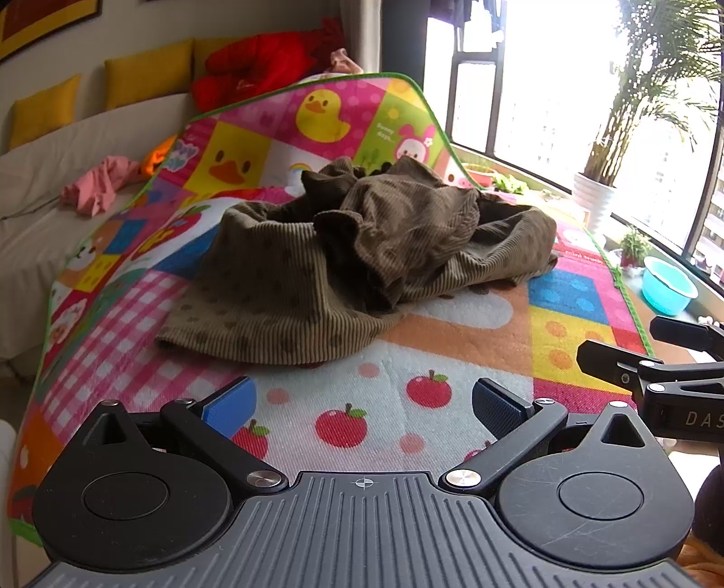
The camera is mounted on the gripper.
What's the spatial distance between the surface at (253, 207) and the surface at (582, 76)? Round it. I'd say 252 centimeters.
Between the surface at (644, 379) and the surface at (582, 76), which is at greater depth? The surface at (582, 76) is farther.
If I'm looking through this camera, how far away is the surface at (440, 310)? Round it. Around 29 centimeters.
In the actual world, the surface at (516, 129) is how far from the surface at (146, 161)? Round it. 271 centimeters
